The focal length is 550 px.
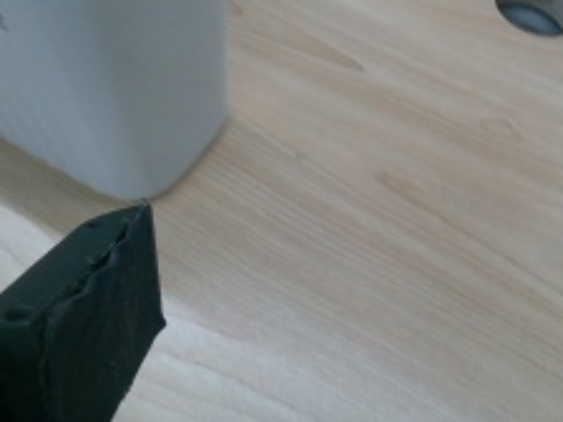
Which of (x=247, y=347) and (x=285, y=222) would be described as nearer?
(x=247, y=347)

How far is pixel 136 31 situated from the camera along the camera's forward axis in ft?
0.50

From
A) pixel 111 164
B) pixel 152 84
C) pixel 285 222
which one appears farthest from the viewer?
pixel 285 222

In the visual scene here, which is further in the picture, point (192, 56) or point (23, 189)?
point (23, 189)

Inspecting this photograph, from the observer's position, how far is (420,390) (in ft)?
0.63

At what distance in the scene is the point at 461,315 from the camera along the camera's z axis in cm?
20.7

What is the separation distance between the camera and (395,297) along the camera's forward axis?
0.21 metres

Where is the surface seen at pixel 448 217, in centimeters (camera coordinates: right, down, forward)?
(7.2, 0.3, 22.8)

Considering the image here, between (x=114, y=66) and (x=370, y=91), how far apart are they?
5.51 inches

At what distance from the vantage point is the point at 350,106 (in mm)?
257

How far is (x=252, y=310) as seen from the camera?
8.12 inches

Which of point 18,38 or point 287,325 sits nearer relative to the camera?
point 18,38

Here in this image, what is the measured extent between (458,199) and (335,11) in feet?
0.42

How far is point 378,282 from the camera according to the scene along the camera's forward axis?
213mm

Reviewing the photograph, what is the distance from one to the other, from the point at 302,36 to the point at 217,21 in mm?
101

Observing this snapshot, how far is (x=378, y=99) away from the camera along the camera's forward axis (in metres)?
0.26

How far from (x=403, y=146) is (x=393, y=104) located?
25mm

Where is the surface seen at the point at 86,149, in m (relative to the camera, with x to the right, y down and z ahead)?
(-0.066, -0.021, 0.194)

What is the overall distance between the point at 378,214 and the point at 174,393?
10.5cm

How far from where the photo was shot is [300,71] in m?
0.27

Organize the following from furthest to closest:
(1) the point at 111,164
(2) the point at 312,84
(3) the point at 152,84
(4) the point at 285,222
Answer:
(2) the point at 312,84 > (4) the point at 285,222 > (1) the point at 111,164 > (3) the point at 152,84

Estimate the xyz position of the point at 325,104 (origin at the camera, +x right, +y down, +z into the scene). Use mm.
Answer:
(21, -51, 257)
